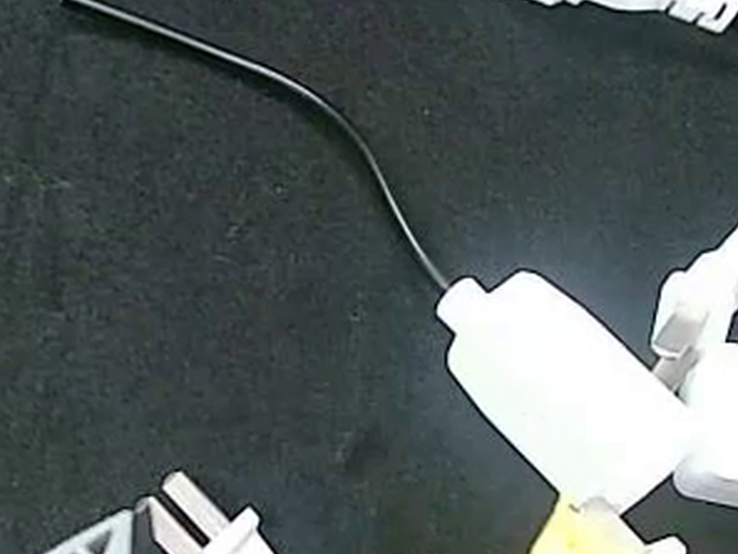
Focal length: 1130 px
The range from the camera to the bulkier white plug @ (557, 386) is 233 mm.
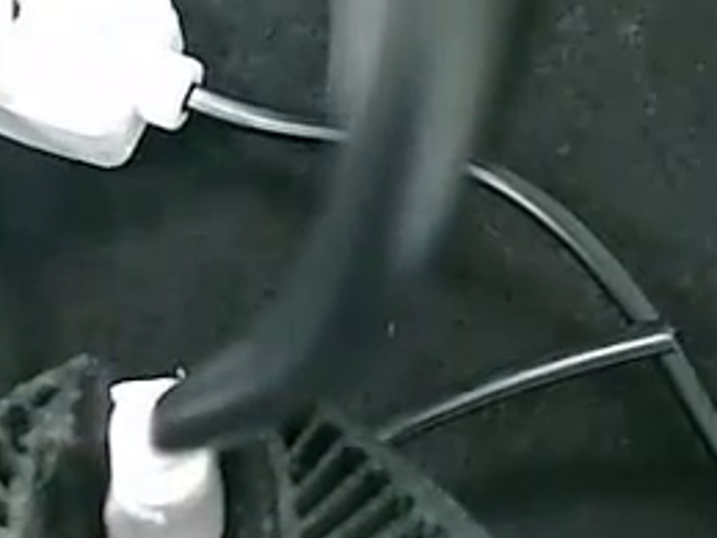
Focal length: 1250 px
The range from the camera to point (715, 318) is 201 mm.
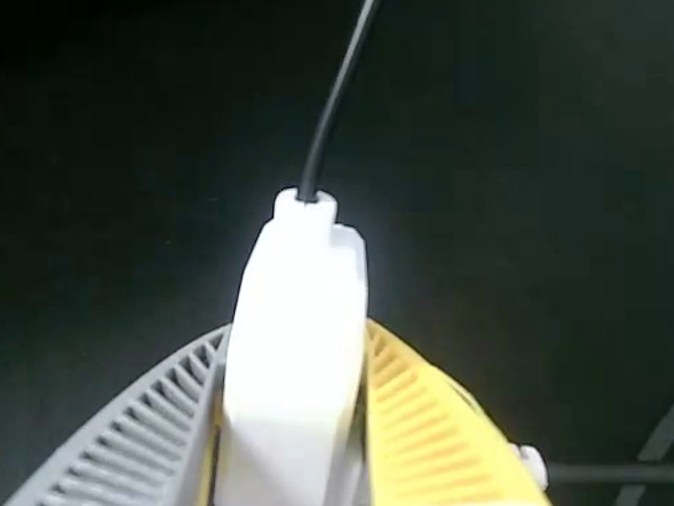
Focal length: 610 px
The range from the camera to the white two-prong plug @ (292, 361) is 104 mm.
